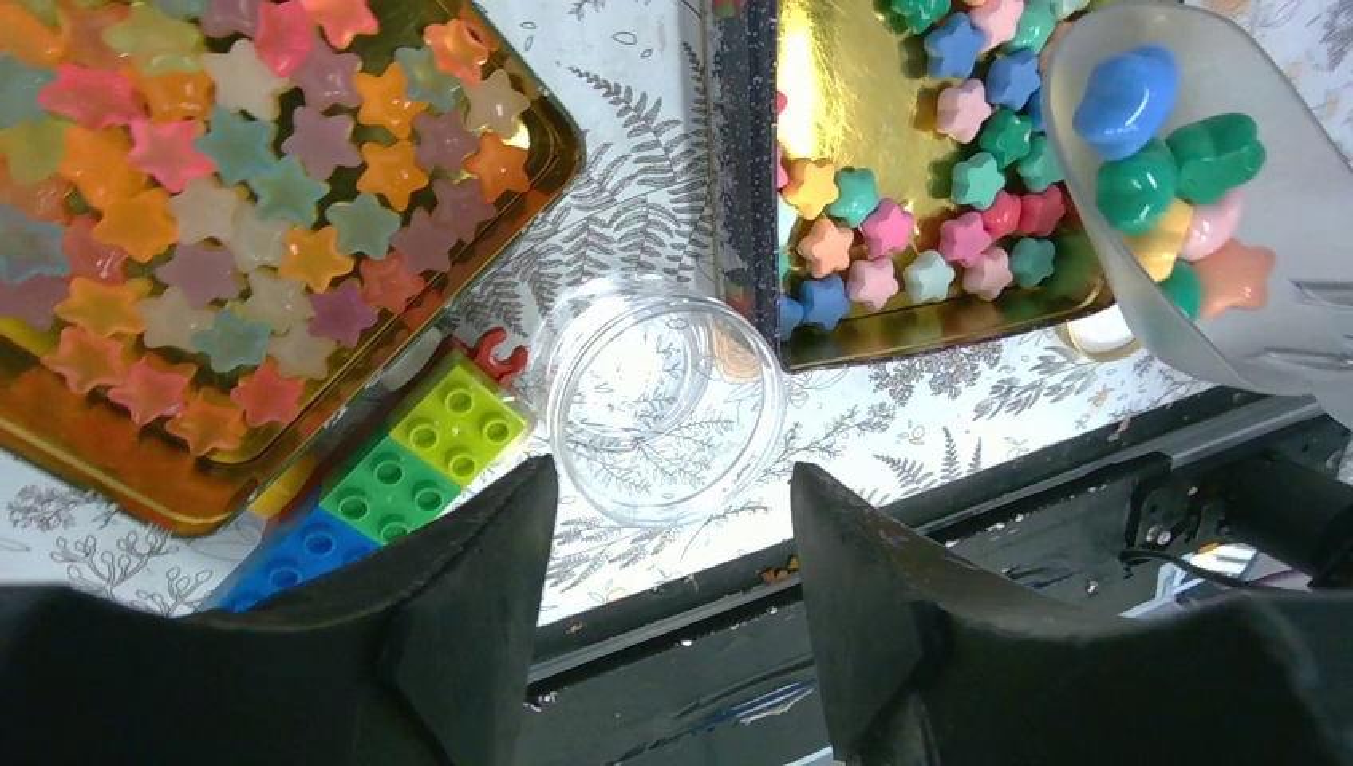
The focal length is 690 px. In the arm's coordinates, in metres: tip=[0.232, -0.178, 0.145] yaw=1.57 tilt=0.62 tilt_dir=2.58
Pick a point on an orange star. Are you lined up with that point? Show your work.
Orange star: at (495, 163)
Going straight down, the gripper lands at: (550, 323)
Gap right in the image ≈ -0.017 m
Gap up in the image ≈ 0.060 m
Image right, in the arm's axes = (cos(yaw), sin(yaw)) = (cos(1.57), sin(1.57)) = (0.001, 1.000)
Image up, in the arm's axes = (-sin(yaw), cos(yaw)) = (-1.000, 0.001)
Move = gap right · image right + gap up · image up = -0.017 · (0.001, 1.000) + 0.060 · (-1.000, 0.001) = (-0.060, -0.017) m
Target = tip + move = (0.232, -0.178) + (-0.060, -0.017) = (0.172, -0.195) m
Length of the move = √((-0.060)² + (-0.017)²) = 0.062 m
Lined up (within 0.02 m)? 0.062 ≥ 0.02, so no
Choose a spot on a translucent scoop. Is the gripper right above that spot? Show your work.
Translucent scoop: at (1275, 350)
Going straight down, the gripper lands at: (550, 323)
Gap right in the image ≈ 0.174 m
Gap up in the image ≈ 0.015 m (measured parallel to the ground, though from here the point appears below the landing spot)
Image right, in the arm's axes = (cos(yaw), sin(yaw)) = (cos(1.57), sin(1.57)) = (0.001, 1.000)
Image up, in the arm's axes = (-sin(yaw), cos(yaw)) = (-1.000, 0.001)
Move = gap right · image right + gap up · image up = 0.174 · (0.001, 1.000) + 0.015 · (-1.000, 0.001) = (-0.015, 0.174) m
Target = tip + move = (0.232, -0.178) + (-0.015, 0.174) = (0.217, -0.004) m
Length of the move = √((-0.015)² + 0.174²) = 0.175 m
Lined up (within 0.02 m)? 0.175 ≥ 0.02, so no
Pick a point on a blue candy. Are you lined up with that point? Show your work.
Blue candy: at (1125, 107)
Going straight down, the gripper lands at: (550, 323)
Gap right in the image ≈ 0.100 m
Gap up in the image ≈ 0.076 m
Image right, in the arm's axes = (cos(yaw), sin(yaw)) = (cos(1.57), sin(1.57)) = (0.001, 1.000)
Image up, in the arm's axes = (-sin(yaw), cos(yaw)) = (-1.000, 0.001)
Move = gap right · image right + gap up · image up = 0.100 · (0.001, 1.000) + 0.076 · (-1.000, 0.001) = (-0.076, 0.100) m
Target = tip + move = (0.232, -0.178) + (-0.076, 0.100) = (0.156, -0.078) m
Length of the move = √((-0.076)² + 0.100²) = 0.126 m
Lined up (within 0.02 m)? 0.126 ≥ 0.02, so no
